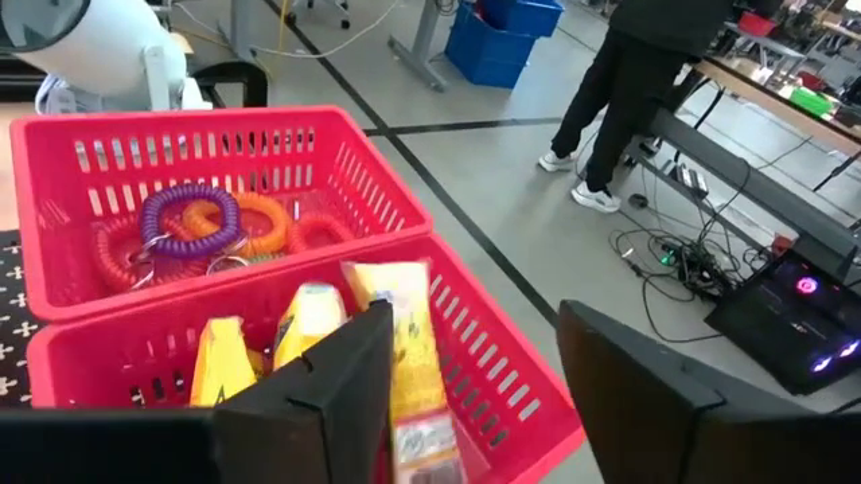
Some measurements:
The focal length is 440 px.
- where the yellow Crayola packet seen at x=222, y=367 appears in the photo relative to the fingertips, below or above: below
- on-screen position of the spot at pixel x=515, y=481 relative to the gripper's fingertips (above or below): below
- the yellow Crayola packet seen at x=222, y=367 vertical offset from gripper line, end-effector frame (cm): 3.3 down
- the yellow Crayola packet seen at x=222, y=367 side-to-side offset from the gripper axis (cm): 8.0 left
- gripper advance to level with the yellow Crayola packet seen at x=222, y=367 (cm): 2.4
